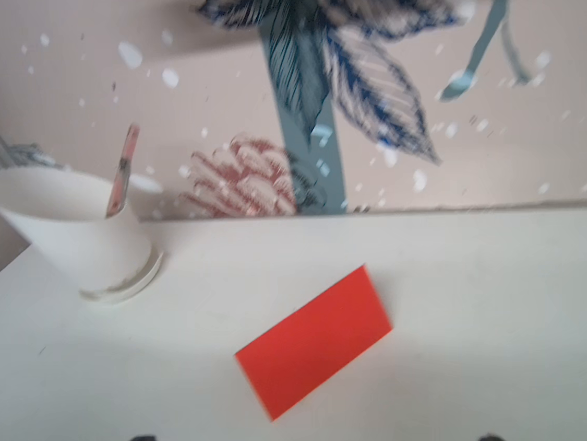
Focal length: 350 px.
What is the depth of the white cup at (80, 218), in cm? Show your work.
True span ≈ 11.9 cm
Edge pixels: (44, 256), (111, 187)
Span in the image = √((111 − 44)² + (256 − 187)²) = 96 px
Depth = focal length × true span ÷ span in the image = 350 × 11.9 ÷ 96 = 43.4 cm
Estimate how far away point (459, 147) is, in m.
0.50
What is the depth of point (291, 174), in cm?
57.1
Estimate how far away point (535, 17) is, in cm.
40.2
